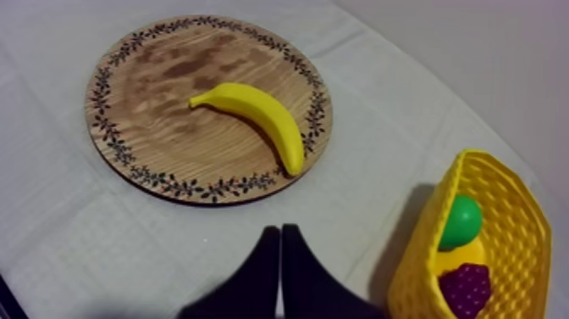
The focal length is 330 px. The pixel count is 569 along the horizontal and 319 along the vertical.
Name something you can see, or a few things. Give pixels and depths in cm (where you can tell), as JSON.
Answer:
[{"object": "basket", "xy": [439, 247]}, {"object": "board", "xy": [161, 75], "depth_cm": 37.3}, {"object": "green fruit", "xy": [461, 221], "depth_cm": 33.3}, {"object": "banana", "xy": [257, 119], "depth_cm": 35.6}, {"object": "yellow fruit", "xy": [461, 256]}]

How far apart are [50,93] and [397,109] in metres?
0.477

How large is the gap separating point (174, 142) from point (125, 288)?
158mm

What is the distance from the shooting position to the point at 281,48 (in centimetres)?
45.3

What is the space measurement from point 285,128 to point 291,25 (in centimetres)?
25.5

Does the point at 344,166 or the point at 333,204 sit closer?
the point at 333,204

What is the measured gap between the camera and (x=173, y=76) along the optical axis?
1.241ft

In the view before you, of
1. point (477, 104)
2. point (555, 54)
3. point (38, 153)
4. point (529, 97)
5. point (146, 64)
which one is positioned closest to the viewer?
point (38, 153)

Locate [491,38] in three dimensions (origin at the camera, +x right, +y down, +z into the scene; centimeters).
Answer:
(35.0, -21.6, 47.7)

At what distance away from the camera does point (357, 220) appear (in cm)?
35.3

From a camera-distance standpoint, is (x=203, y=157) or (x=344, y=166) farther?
(x=344, y=166)

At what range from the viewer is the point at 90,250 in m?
0.246

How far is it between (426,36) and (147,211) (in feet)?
1.767

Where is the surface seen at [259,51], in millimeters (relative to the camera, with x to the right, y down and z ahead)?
(-48, -153, 443)

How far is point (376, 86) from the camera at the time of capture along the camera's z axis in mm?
490

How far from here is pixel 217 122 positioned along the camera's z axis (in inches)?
14.19

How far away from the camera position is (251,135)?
0.366 m

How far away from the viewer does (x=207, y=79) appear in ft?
1.283
